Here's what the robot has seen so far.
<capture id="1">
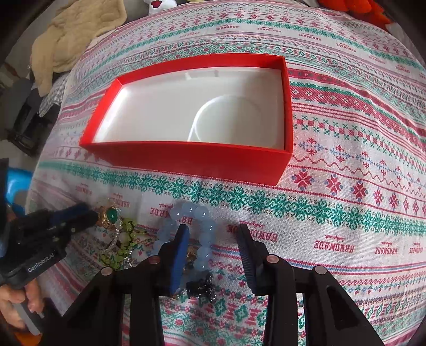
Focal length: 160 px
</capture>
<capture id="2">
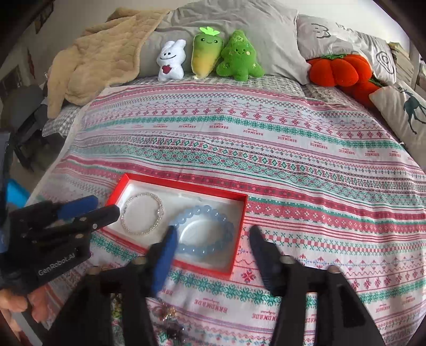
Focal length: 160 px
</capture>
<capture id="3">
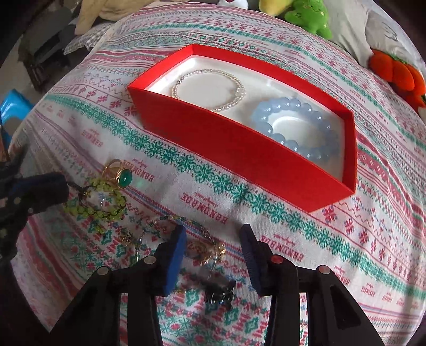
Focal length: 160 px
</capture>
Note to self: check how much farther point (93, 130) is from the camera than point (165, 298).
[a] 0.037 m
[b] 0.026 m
[a] 0.037 m

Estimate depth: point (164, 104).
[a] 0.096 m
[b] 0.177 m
[a] 0.096 m

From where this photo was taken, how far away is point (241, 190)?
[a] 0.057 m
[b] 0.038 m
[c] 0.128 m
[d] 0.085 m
[c] 0.128 m

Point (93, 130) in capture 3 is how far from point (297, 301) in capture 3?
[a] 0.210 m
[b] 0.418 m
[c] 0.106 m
[a] 0.210 m

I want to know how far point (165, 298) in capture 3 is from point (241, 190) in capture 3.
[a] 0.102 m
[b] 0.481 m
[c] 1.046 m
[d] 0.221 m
[a] 0.102 m

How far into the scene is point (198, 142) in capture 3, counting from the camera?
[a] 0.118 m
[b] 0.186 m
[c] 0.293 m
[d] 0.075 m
[a] 0.118 m

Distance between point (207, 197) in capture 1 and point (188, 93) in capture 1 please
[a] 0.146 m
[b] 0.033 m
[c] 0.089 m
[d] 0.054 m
[c] 0.089 m

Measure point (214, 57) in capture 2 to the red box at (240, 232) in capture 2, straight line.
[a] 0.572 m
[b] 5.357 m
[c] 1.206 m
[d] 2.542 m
[a] 0.572 m

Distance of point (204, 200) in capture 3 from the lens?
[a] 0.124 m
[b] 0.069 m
[a] 0.124 m

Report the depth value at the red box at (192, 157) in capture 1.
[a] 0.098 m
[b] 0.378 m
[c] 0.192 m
[a] 0.098 m

